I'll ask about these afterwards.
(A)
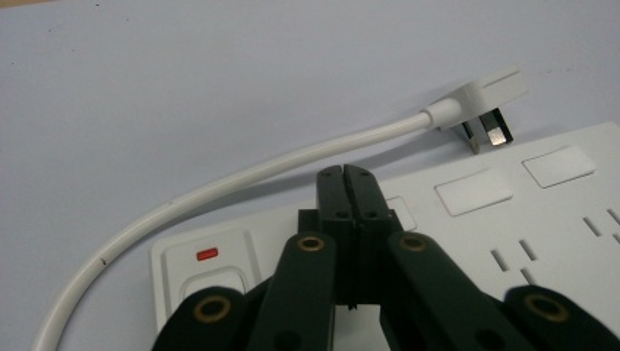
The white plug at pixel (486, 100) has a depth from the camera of 14 centimeters.
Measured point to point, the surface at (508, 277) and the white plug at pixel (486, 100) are 8 centimeters apart.
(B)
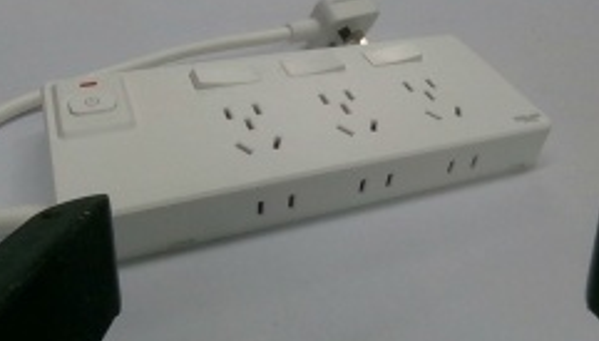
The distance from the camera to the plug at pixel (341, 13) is 29 centimeters.
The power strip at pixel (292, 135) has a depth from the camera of 22 centimeters.
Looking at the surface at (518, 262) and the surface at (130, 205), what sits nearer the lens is the surface at (130, 205).
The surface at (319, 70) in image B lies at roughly 26 centimeters from the camera.
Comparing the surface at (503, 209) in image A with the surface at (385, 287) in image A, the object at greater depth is the surface at (503, 209) in image A.
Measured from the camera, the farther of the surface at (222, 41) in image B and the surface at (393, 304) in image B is the surface at (222, 41) in image B.
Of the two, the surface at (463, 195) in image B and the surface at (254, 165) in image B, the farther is the surface at (463, 195) in image B.
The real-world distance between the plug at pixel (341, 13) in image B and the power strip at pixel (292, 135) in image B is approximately 10 centimeters.
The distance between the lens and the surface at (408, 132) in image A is 15 centimeters.
